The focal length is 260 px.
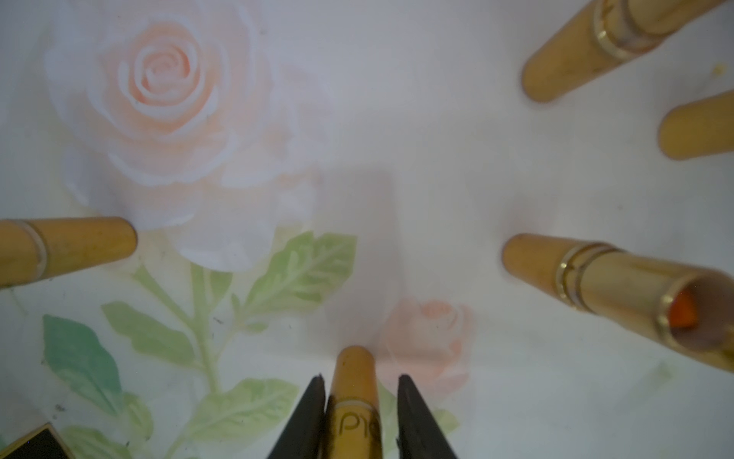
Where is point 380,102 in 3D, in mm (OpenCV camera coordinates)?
(8, -51, 102)

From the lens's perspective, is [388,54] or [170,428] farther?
[170,428]

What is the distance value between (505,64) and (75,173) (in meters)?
0.183

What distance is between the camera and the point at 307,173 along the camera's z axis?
0.107 m

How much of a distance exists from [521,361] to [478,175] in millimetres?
79

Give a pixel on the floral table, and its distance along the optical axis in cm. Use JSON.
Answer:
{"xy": [437, 179], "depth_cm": 10.5}

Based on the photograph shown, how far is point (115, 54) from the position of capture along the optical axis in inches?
4.06

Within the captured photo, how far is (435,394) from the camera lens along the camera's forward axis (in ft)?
0.388

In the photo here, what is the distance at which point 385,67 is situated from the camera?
10.0 cm

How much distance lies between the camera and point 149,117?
0.348 ft

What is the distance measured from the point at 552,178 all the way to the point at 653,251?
0.051 m

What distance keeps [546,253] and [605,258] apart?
0.056 feet

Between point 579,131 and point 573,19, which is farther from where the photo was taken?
point 579,131

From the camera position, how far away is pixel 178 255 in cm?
11.4

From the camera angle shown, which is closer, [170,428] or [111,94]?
[111,94]

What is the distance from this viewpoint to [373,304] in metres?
0.114

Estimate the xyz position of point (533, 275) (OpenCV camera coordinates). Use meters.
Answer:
(0.060, 0.012, 0.089)

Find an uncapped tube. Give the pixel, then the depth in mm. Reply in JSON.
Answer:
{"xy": [619, 286], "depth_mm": 58}

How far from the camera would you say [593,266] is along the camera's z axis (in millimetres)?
66
